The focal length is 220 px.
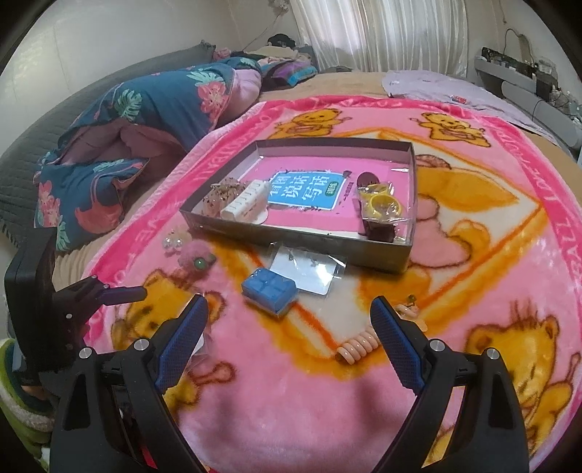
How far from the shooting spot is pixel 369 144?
1.083ft

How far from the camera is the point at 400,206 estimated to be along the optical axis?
0.677 ft

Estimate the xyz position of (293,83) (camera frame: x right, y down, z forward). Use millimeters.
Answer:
(29, -903, 1071)

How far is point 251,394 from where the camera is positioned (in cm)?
14.2

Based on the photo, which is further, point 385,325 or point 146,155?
point 146,155

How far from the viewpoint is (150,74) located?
1041 millimetres

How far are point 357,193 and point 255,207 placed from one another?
0.133 meters

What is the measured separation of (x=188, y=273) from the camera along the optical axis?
0.254 meters

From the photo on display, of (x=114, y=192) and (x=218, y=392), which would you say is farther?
(x=114, y=192)

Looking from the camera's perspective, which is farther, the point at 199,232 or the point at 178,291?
the point at 199,232

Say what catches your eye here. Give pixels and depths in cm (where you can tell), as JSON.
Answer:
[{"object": "coil hair tie", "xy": [358, 346]}, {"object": "blanket", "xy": [473, 255], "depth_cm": 17.9}, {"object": "tray", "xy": [284, 238], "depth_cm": 22.5}, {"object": "wrapped block", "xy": [269, 289], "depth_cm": 18.3}]

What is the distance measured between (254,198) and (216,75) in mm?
588

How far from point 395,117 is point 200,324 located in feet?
1.974

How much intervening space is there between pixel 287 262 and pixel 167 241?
18.5 cm

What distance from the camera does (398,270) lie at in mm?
192

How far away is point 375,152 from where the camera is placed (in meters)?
0.332

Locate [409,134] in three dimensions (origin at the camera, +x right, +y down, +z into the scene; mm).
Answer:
(258, -223, 388)

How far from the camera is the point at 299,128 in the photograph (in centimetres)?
51.3
